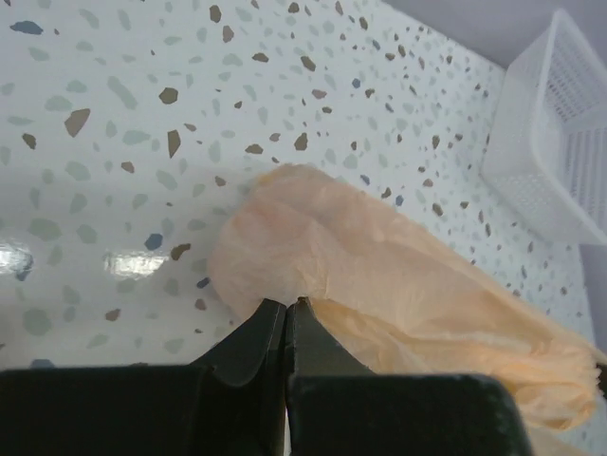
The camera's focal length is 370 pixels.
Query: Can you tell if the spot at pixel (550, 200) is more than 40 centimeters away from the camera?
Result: yes
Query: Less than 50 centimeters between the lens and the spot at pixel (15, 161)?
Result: yes
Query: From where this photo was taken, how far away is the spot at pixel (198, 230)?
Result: 32.5 centimeters
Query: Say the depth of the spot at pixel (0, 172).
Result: 25.8 centimeters
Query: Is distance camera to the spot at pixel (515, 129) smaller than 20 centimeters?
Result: no
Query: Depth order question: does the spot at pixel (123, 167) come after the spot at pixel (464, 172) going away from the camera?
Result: no
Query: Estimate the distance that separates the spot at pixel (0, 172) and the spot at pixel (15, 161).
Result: 1.2 centimeters
